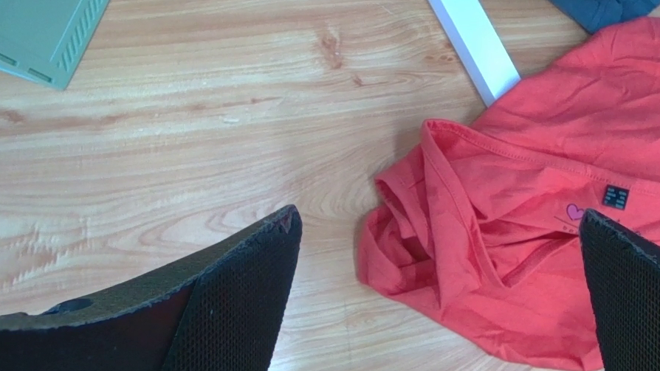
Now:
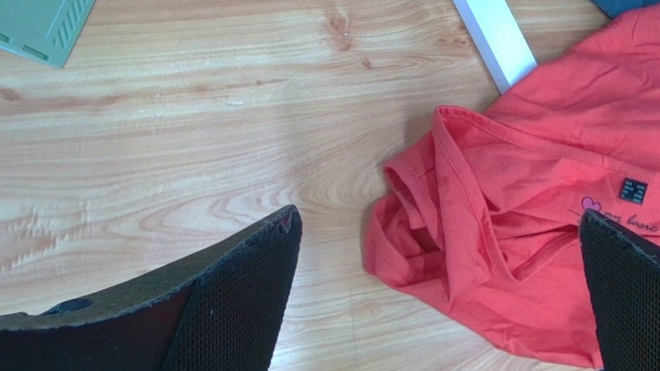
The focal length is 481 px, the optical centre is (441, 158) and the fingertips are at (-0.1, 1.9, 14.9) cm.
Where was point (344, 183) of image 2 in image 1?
[337, 195]
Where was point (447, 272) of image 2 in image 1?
[437, 280]
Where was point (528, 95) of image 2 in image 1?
[513, 108]
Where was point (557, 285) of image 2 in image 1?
[546, 291]
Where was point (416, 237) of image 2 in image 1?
[407, 246]
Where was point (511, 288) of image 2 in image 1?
[501, 295]
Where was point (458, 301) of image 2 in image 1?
[450, 308]
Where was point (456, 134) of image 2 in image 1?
[444, 146]
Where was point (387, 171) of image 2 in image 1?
[379, 183]
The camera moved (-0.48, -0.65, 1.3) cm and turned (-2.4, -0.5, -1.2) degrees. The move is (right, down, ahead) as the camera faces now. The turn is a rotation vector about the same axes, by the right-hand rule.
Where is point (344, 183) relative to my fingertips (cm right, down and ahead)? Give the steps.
Same point in image 1: (337, 195)
Lens distortion: small
Without the rotation = (337, 195) rotated by (2.4, 0.5, 1.2) degrees = (341, 173)
Shift in y = 173 - 183 = -10 px
Pixels from centre = 173 - 158 = 15 px
Depth = (focal length × move down - pixels from centre × move ahead) / shift = (481 × (-0.65) - 15 × 1.3) / (-10) = (-312.65 - 19.5) / (-10) = -332.15 / (-10) = 33.2 cm
Right of the camera = (x - centre x) × depth / focal length = (344 - 441) × 33.2 / 481 = -6.7 cm
Down from the camera = (y - centre y) × depth / focal length = (183 - 158) × 33.2 / 481 = 1.7 cm
From the fingertips = (right, down, depth) - fingertips = (-6.7, 1.7, 33.2) - (-0.1, 1.9, 14.9) = (-6.6, -0.2, 18.3) cm
Would the fingertips close on that exact spot? no
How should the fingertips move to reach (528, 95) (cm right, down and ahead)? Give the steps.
Same point in image 1: (513, 108)
Lens distortion: small
Without the rotation = (513, 108) rotated by (2.4, 0.5, 1.2) degrees = (519, 89)
Shift in x = 519 - 528 = -9 px, too small to triangulate
Estimated depth ≈ 34.2 cm
Right of the camera = (x - centre x) × depth / focal length = (528 - 441) × 34.2 / 481 = 6.2 cm
Down from the camera = (y - centre y) × depth / focal length = (95 - 158) × 34.2 / 481 = -4.5 cm
From the fingertips = (right, down, depth) - fingertips = (6.2, -4.5, 34.2) - (-0.1, 1.9, 14.9) = (6.3, -6.4, 19.3) cm
Would the fingertips close on that exact spot? no
